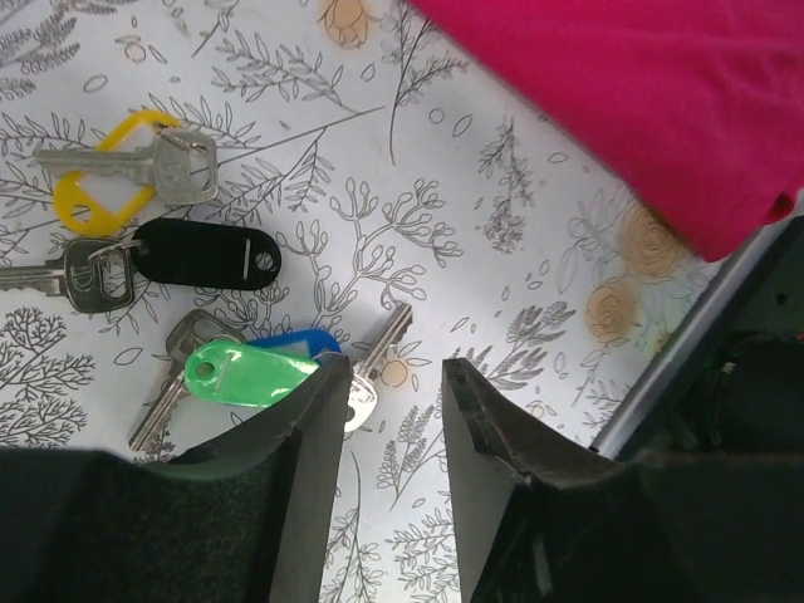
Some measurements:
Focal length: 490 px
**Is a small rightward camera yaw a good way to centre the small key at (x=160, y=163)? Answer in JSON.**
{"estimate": "no"}

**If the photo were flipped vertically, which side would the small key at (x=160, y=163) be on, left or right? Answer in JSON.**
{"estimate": "left"}

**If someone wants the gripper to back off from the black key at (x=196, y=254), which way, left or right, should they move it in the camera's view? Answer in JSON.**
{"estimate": "right"}

